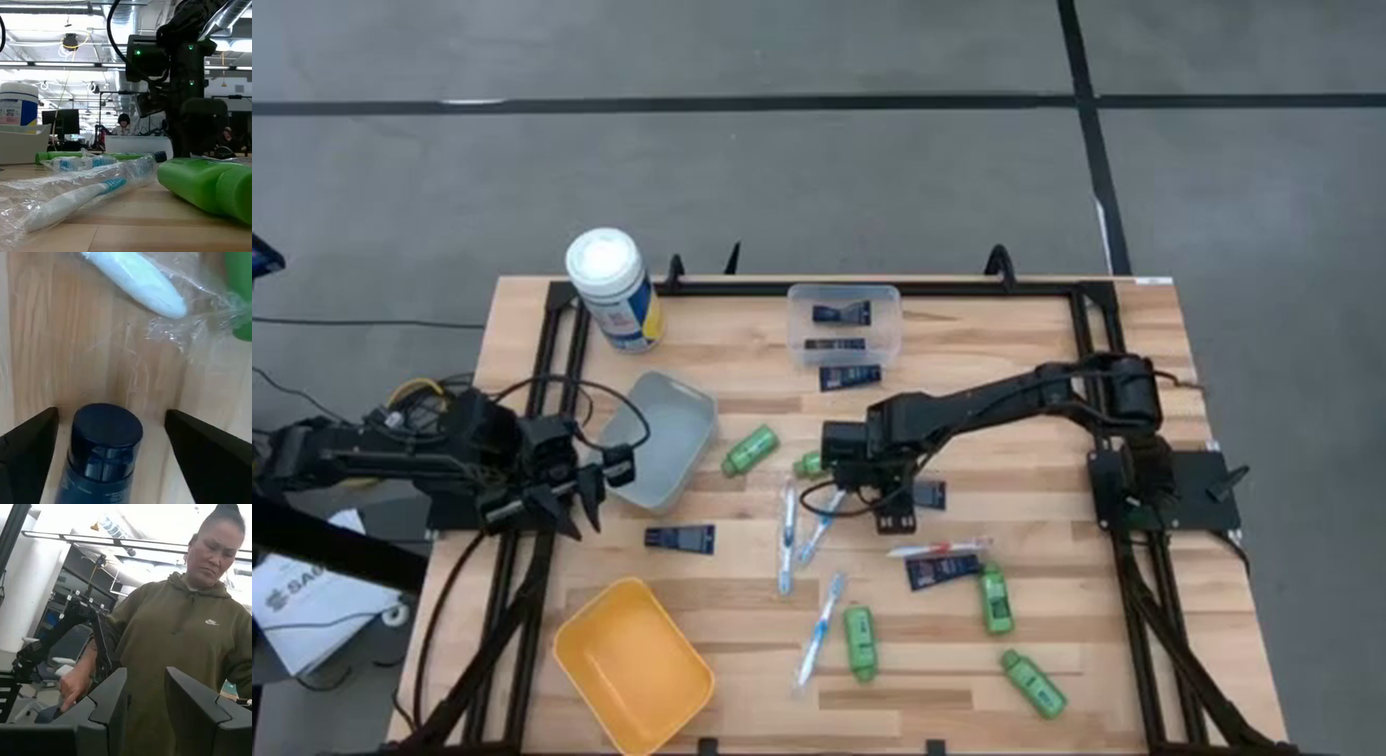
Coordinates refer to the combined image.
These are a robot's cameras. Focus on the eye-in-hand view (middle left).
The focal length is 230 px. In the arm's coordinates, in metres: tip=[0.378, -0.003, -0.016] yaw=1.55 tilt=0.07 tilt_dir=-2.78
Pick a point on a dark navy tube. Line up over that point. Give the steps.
Dark navy tube: pixel (102, 444)
Spot straight below the gripper: (114, 417)
Error right in the image ≈ -0.006 m
Error up in the image ≈ 0.006 m, ignoring height (the point only appears below the landing spot because of the viewpoint)
Image right, in the arm's axes = (cos(yaw), sin(yaw)) = (cos(1.55), sin(1.55)) = (0.021, 1.000)
Image up, in the arm's axes = (-sin(yaw), cos(yaw)) = (-1.000, 0.021)
Move = error right × image right + error up × image up = -0.006 × (0.021, 1.000) + 0.006 × (-1.000, 0.021) = (-0.006, -0.006) m
Goal = tip + move = (0.378, -0.003) + (-0.006, -0.006) = (0.372, -0.009) m
Length of the move = √((-0.006)² + (-0.006)²) = 0.008 m
Lined up before moving (within 0.02 m)? 0.008 < 0.02, so yes
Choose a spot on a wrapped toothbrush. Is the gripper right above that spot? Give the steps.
Wrapped toothbrush: pixel (137, 280)
Spot straight below the gripper: (114, 417)
Error right in the image ≈ 0.006 m
Error up in the image ≈ 0.059 m
Image right, in the arm's axes = (cos(yaw), sin(yaw)) = (cos(1.55), sin(1.55)) = (0.021, 1.000)
Image up, in the arm's axes = (-sin(yaw), cos(yaw)) = (-1.000, 0.021)
Move = error right × image right + error up × image up = 0.006 × (0.021, 1.000) + 0.059 × (-1.000, 0.021) = (-0.059, 0.007) m
Goal = tip + move = (0.378, -0.003) + (-0.059, 0.007) = (0.319, 0.004) m
Length of the move = √((-0.059)² + 0.007²) = 0.059 m
Lined up (within 0.02 m)? 0.059 ≥ 0.02, so no
